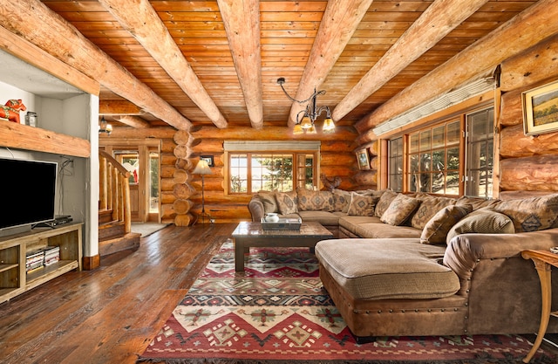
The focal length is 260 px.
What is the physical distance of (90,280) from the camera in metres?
2.81

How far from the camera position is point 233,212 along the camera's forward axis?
259 inches

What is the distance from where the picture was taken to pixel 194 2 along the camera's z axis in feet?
7.26

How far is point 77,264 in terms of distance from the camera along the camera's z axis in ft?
10.0

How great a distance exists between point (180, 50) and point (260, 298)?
278cm

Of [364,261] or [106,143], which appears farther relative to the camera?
[106,143]

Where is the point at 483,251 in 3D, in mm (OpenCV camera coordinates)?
(1303, 444, 1676)

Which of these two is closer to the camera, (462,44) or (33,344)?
(33,344)

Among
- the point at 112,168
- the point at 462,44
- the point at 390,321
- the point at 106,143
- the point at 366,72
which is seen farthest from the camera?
the point at 106,143

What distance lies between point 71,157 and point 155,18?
206cm

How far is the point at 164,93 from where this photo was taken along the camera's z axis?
4.51m

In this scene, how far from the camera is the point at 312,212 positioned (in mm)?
4828

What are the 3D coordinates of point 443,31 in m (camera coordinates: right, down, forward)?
(1.40, -1.28, 2.25)

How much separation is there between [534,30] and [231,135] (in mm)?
5478

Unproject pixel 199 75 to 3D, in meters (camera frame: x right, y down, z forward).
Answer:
(-1.12, -1.50, 3.71)

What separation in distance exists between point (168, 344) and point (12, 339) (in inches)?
42.0

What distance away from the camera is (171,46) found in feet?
8.73

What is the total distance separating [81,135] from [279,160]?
4.32m

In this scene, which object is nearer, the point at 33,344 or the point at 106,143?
the point at 33,344

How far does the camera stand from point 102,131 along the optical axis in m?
5.82

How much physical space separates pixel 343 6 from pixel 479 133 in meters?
2.41

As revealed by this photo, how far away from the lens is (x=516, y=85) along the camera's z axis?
2.43 m

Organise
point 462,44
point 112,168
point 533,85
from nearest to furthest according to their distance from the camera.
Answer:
point 533,85 < point 462,44 < point 112,168
